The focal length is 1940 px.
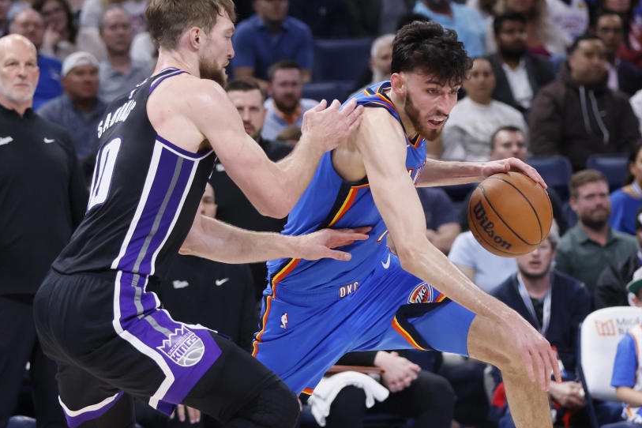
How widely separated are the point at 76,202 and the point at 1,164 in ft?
2.31

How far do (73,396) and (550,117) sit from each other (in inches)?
454

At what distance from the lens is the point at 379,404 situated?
12357 mm

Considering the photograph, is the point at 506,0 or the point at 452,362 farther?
the point at 506,0

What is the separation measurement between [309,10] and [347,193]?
13.9 m

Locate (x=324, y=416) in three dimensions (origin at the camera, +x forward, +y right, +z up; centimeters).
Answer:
(1175, 2, -123)

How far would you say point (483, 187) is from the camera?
9.04 meters

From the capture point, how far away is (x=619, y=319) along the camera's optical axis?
13227 millimetres

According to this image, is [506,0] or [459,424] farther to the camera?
[506,0]

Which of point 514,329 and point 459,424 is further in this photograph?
point 459,424

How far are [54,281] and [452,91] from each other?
223 centimetres

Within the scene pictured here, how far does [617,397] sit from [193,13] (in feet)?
20.1

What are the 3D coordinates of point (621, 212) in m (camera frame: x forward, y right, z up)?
(16.71, 2.59, 0.02)

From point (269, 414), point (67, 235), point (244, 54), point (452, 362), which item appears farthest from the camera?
point (244, 54)

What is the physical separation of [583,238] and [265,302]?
6.36 m

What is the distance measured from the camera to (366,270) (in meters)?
9.07

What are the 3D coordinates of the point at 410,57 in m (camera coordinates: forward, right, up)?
(8.42, 0.39, 0.68)

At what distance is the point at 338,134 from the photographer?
25.6ft

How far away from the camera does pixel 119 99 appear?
7.47 m

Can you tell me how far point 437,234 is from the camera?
1578cm

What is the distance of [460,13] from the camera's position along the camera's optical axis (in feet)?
69.8

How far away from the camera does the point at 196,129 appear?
689 cm

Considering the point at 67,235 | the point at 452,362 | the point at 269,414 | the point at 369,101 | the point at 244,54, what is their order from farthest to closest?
the point at 244,54
the point at 452,362
the point at 67,235
the point at 369,101
the point at 269,414
